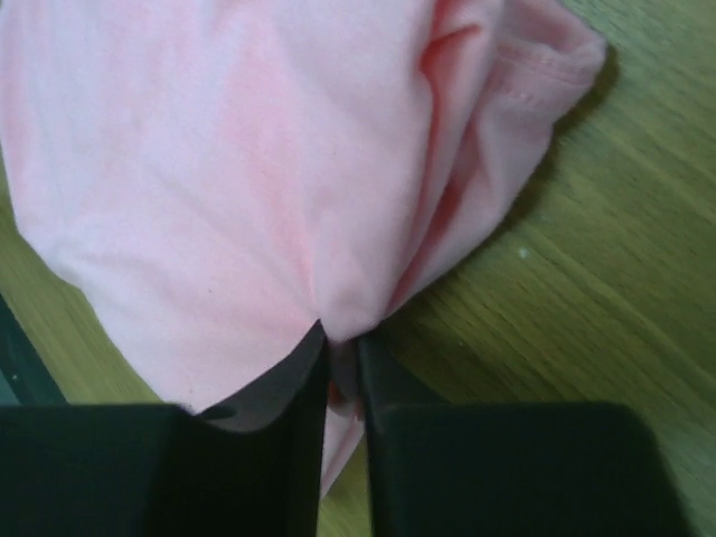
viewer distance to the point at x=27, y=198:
25.8 centimeters
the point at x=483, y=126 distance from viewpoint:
10.2 centimeters
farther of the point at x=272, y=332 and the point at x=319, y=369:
The point at x=272, y=332
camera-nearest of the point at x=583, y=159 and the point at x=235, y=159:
The point at x=583, y=159
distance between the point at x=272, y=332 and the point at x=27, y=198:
19.9 centimeters
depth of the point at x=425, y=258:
12.1 centimeters
